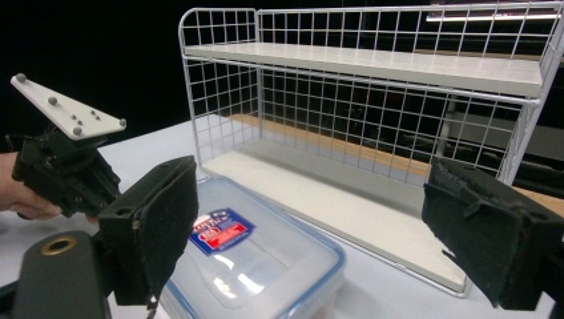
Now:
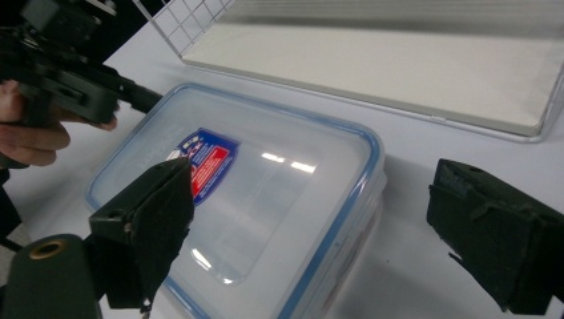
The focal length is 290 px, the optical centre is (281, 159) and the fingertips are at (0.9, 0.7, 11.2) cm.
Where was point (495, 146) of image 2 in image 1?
[437, 294]
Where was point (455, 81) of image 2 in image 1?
[412, 244]
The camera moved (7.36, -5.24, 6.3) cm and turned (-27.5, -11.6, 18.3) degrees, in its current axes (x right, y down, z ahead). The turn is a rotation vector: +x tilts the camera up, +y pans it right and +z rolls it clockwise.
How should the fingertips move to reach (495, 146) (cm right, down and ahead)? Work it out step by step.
Same point in image 1: (437, 294)
Lens distortion: small
Without the rotation = (437, 294) rotated by (27.5, 11.6, -18.3) degrees = (526, 87)
Disparity in y = 87 - 146 = -59 px
Pixels from centre = 87 - 159 = -72 px
Depth = (focal length * move down - pixels from centre * move ahead) / disparity = (290 * (-5.24) - (-72) * 6.3) / (-59) = (-1519.6 - (-453.6)) / (-59) = -1066 / (-59) = 18.1 cm
Right of the camera = (x - centre x) * depth / focal length = (495 - 281) * 18.1 / 290 = 13.4 cm
Down from the camera = (y - centre y) * depth / focal length = (146 - 159) * 18.1 / 290 = -0.8 cm
From the fingertips = (right, down, depth) - fingertips = (13.4, -0.8, 18.1) - (0.9, 0.7, 11.2) = (12.5, -1.5, 6.9) cm
Between the fingers? no
